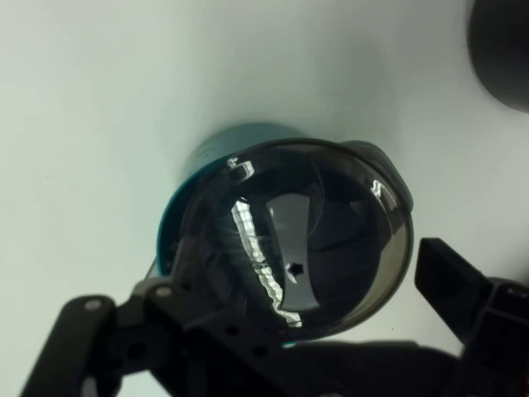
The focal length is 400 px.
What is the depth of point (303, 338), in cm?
21.5
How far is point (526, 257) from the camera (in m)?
0.296
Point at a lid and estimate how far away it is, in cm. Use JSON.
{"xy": [297, 221], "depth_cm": 18.2}
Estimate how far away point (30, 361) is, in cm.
33.6
